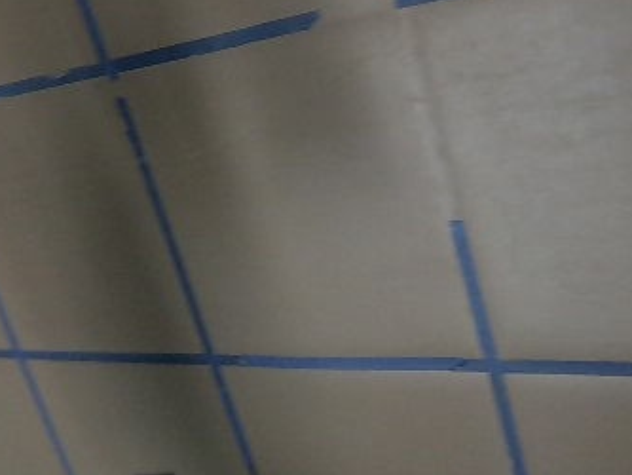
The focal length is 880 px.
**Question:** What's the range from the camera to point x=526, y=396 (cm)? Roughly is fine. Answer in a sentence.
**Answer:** From the lens, point x=526, y=396 is about 56 cm away.

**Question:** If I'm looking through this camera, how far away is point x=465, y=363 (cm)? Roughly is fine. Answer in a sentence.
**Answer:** Measured from the camera, point x=465, y=363 is 57 cm away.

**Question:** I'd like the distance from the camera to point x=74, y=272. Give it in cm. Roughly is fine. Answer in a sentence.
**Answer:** The depth of point x=74, y=272 is 75 cm.

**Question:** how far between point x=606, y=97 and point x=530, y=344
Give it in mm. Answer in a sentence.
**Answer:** The distance of point x=606, y=97 from point x=530, y=344 is about 169 mm.

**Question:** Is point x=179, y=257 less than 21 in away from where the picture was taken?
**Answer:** Nope.

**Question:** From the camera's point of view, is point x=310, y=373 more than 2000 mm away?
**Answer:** Nope.

